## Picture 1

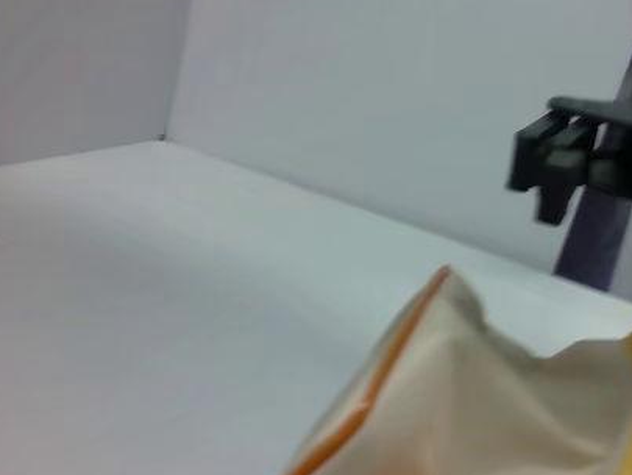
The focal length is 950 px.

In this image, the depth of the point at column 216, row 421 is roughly 0.459 m.
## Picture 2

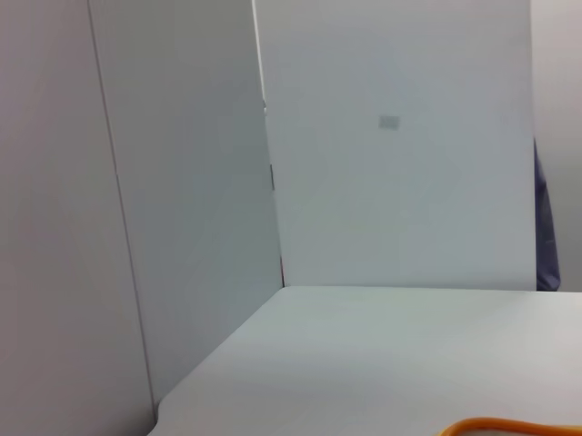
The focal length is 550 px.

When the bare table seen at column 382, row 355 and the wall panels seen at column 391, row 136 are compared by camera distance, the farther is the wall panels.
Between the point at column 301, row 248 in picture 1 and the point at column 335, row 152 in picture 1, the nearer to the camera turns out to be the point at column 301, row 248 in picture 1.
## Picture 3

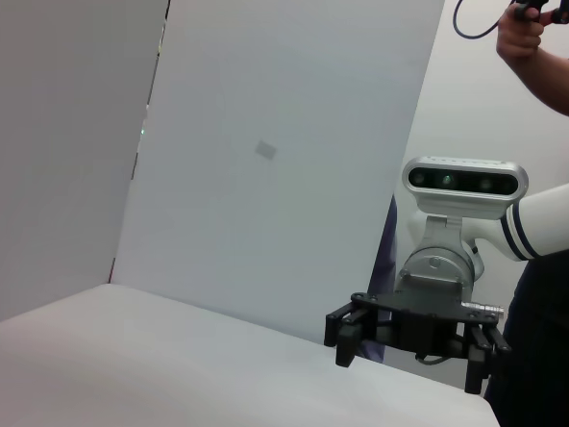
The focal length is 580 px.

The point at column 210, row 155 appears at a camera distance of 0.942 m.
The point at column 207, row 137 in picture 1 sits 0.976 m from the camera.
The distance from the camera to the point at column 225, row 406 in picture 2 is 0.606 m.
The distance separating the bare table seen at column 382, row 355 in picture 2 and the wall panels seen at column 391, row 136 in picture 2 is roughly 0.367 m.
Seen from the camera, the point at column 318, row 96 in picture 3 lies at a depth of 0.913 m.
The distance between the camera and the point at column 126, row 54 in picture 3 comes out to 0.844 m.
